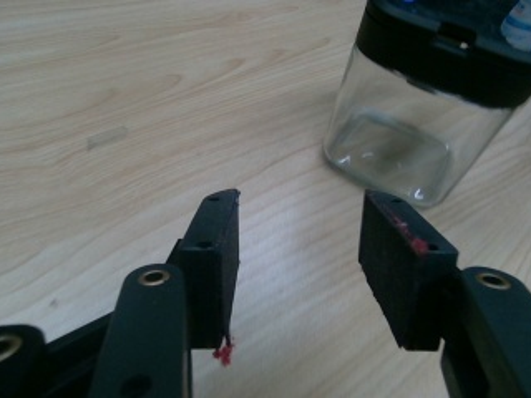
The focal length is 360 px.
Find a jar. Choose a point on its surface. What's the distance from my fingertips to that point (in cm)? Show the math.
Where the fingertips would meet: at (296, 223), depth ≈ 11.4 cm
Jar: at (440, 78), depth ≈ 13.5 cm
Ahead = object depth - fingertip depth = 13.5 - 11.4 = 2.1 cm
Right of the fingertips ≈ 5.6 cm
Down from the fingertips ≈ -5.3 cm
Distance = sqrt(ahead^2 + right^2 + down^2) = sqrt(2.1^2 + 5.6^2 + (-5.3)^2) = 8.0 cm
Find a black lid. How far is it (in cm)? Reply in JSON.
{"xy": [432, 38], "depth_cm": 12.9}
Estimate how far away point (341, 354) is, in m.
0.138
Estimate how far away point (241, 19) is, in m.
0.299
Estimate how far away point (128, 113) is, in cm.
20.8
